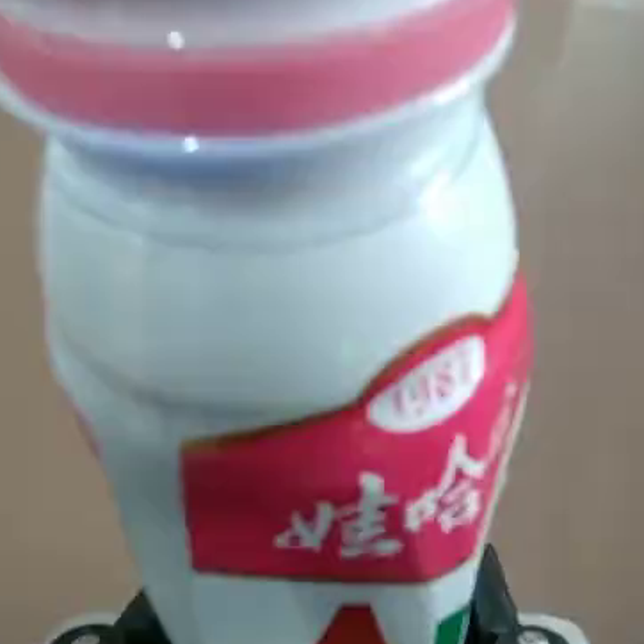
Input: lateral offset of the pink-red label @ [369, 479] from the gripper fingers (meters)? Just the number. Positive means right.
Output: +0.009
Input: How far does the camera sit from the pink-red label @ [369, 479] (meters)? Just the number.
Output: 0.064
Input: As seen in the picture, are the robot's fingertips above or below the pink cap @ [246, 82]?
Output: below
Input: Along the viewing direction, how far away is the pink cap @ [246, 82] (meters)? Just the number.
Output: 0.046
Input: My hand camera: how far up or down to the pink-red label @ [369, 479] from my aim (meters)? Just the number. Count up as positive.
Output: +0.050
